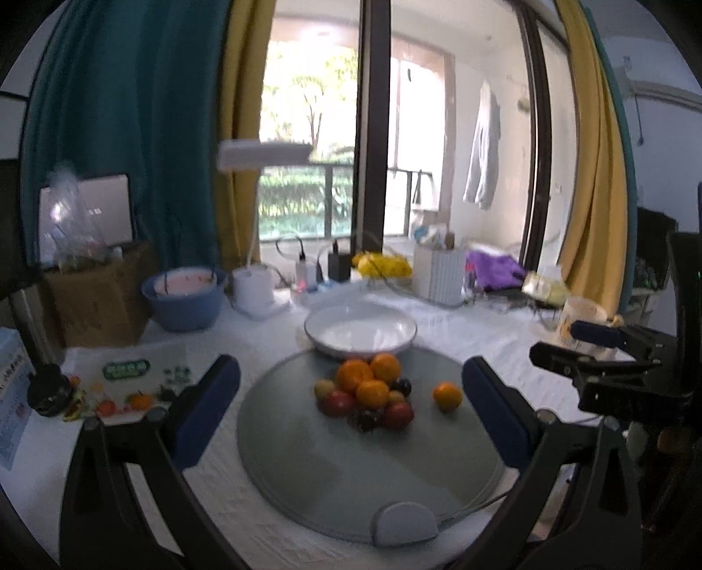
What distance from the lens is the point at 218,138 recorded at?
1.313 ft

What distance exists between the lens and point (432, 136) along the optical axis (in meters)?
1.863

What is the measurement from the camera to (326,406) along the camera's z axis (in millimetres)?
269

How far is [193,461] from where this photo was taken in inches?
2.50

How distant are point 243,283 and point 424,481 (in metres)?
0.442

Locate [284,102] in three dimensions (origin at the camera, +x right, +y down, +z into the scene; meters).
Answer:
(-0.183, -0.513, 0.622)

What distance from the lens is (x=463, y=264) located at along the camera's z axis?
557mm

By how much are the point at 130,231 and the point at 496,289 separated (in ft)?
2.719

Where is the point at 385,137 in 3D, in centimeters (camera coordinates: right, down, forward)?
(9.4, -37.4, 61.4)

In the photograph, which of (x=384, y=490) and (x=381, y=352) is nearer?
(x=384, y=490)

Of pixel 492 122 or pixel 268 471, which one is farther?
pixel 492 122

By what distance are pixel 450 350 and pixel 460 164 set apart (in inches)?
80.81

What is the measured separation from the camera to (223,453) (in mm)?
207

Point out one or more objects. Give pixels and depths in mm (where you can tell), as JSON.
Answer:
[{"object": "round grey mat", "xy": [306, 473], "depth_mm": 200}, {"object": "empty white bowl", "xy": [334, 346]}]

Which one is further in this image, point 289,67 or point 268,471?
point 289,67

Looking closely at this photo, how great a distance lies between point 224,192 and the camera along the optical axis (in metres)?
0.461

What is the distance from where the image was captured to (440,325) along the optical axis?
1.570ft

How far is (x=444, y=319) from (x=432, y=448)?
0.304m
